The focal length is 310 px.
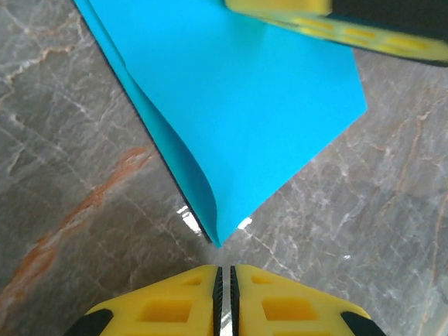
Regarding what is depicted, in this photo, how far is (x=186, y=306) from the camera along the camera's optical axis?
0.07 m

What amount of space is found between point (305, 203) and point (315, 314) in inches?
2.48

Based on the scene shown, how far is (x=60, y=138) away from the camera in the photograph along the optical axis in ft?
0.23

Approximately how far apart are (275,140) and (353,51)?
0.06 m

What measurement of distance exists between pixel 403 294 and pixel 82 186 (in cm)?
18.7

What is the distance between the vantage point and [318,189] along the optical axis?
12.6cm

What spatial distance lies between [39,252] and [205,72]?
2.53 inches

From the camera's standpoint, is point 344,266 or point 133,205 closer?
point 133,205

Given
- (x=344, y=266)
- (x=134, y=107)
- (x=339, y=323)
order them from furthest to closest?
(x=344, y=266)
(x=134, y=107)
(x=339, y=323)

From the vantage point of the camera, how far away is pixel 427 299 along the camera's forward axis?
7.74 inches

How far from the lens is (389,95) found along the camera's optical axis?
148 millimetres

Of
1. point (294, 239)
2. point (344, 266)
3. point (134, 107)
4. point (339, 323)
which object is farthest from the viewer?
point (344, 266)

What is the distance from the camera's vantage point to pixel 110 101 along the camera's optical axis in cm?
7.7

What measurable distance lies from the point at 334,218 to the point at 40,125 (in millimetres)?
116

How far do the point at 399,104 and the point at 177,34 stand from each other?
4.89 inches

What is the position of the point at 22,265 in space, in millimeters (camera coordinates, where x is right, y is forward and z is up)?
(-47, 70, -23)

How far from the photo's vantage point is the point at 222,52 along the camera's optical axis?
0.305ft

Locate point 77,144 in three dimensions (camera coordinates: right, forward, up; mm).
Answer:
(-36, 74, 6)

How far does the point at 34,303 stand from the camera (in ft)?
0.24

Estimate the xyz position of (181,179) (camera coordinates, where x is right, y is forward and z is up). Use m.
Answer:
(-0.013, 0.090, -0.003)

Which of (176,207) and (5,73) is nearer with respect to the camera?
(5,73)

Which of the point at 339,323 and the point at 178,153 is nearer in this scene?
the point at 339,323

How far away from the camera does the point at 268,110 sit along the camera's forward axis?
0.346 feet
